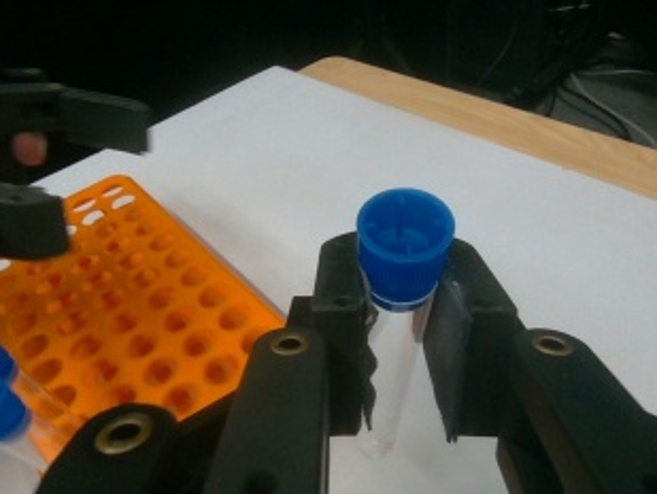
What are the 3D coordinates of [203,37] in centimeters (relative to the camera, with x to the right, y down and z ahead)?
(-28.9, -48.5, 108.1)

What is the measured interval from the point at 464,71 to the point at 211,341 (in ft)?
4.889

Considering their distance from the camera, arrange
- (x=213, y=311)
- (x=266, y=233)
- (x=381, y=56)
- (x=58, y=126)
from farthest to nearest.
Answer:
(x=381, y=56) > (x=266, y=233) > (x=213, y=311) > (x=58, y=126)

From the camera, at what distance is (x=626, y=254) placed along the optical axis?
299mm

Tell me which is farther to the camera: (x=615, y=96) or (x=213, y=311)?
(x=615, y=96)

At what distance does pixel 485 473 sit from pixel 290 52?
4.495 feet

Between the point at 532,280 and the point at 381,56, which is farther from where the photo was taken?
the point at 381,56

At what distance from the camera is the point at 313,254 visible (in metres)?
0.347

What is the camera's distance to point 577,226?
1.061 feet

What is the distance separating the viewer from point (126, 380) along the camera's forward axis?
0.232 metres

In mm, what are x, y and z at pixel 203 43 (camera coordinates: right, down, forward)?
(-290, -472, 1085)

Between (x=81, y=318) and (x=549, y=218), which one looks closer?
(x=81, y=318)

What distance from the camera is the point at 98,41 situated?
88.0 centimetres

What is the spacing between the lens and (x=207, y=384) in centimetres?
22.3

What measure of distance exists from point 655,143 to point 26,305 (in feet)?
5.403

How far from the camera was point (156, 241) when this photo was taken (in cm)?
31.1

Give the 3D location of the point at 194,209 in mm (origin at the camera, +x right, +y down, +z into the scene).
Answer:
(-117, -33, 412)

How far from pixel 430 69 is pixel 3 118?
1.521 m

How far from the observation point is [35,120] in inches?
8.33

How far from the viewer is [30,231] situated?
0.492 ft

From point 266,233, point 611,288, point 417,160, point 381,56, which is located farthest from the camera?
point 381,56

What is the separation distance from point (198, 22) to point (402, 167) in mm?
868

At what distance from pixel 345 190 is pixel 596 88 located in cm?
166.8
